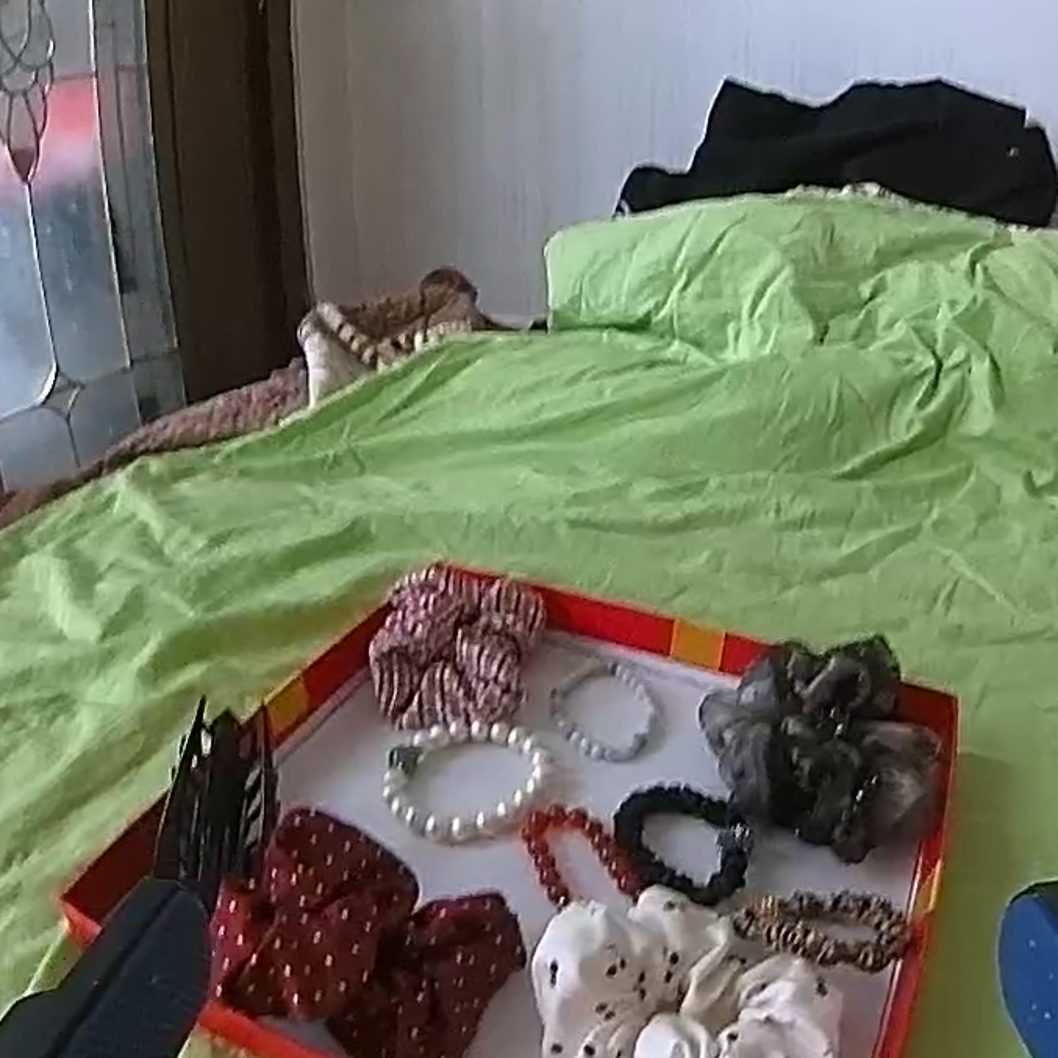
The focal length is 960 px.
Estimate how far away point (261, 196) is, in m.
1.153
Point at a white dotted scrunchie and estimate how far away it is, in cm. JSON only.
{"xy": [688, 1022], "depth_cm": 25.4}
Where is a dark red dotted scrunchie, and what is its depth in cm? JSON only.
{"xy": [366, 950], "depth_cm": 25.4}
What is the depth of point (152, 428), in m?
0.734
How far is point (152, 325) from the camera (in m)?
1.067
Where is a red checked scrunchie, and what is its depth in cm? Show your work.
Position in the image: (450, 633)
Endpoints: (377, 632), (523, 673)
Span in the image = √((523 - 377)² + (673 - 632)²) = 152 px
Actual span ≈ 6.6 cm
Distance = focal length × actual span / span in the image = 960 × 6.6 / 152 = 41.7 cm
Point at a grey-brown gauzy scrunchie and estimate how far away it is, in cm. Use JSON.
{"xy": [818, 743], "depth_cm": 34.8}
